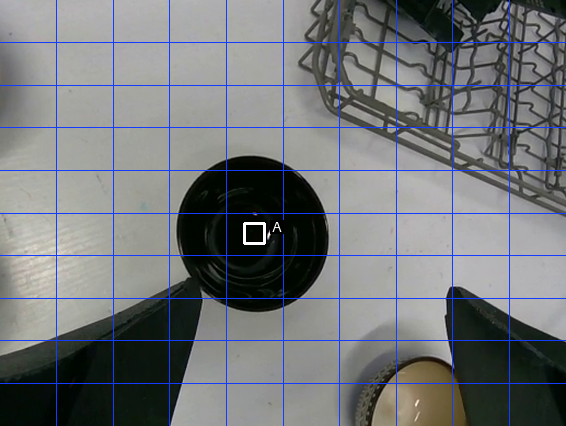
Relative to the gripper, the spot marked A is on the left.
